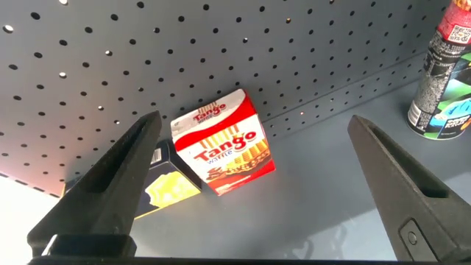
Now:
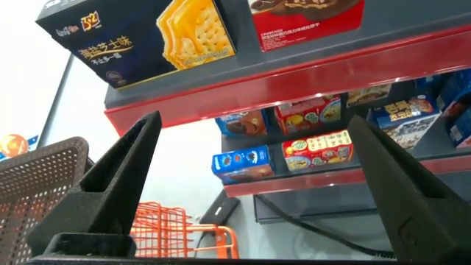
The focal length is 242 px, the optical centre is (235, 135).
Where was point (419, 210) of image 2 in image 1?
on the gripper
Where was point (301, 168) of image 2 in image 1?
out of view
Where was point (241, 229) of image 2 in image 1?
out of view
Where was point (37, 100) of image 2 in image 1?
out of view
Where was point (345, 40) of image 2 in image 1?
out of view
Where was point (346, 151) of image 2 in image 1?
out of view
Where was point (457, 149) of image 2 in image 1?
out of view
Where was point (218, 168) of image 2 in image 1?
out of view
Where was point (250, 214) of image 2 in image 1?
out of view
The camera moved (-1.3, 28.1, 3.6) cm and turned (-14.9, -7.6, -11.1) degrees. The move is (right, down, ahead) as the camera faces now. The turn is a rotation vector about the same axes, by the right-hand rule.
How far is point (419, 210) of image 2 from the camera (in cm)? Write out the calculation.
In image 1: it moves with the camera, so can't triangulate
Depth by eye: about 7.6 cm
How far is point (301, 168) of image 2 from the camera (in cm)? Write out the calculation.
In image 1: out of view, so can't triangulate
Depth by eye: about 56.7 cm
